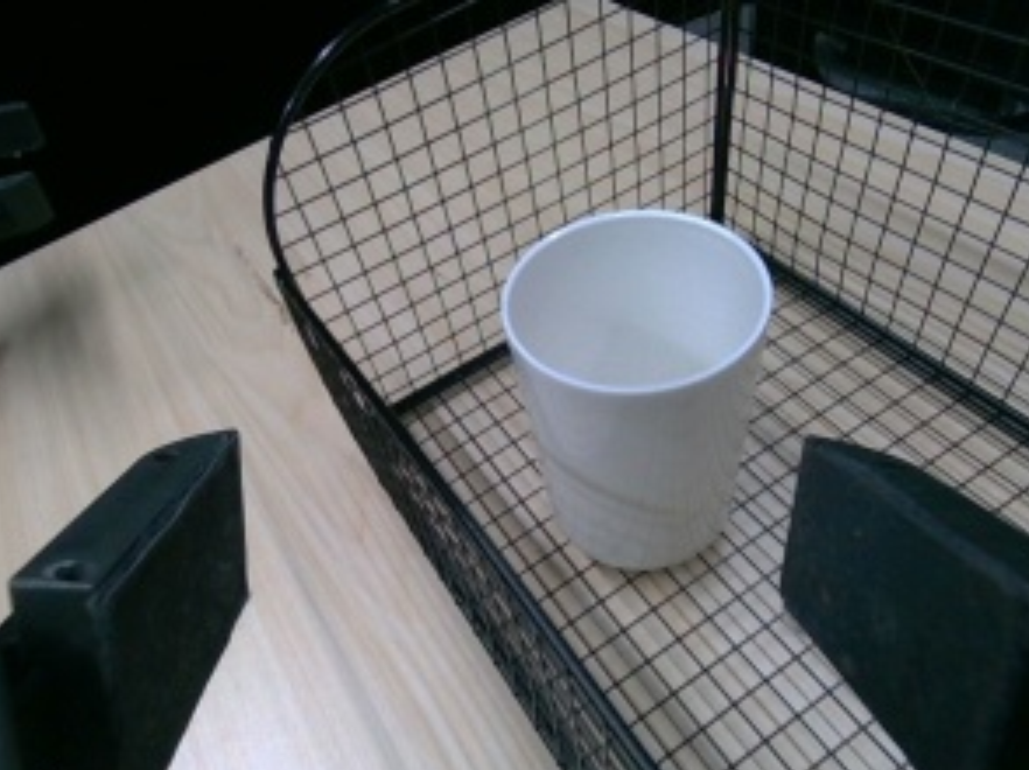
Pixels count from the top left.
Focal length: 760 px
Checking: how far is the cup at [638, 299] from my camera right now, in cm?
25.3 centimetres
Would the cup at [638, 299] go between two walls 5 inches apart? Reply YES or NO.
YES
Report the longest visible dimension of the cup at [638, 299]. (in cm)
11.4 centimetres
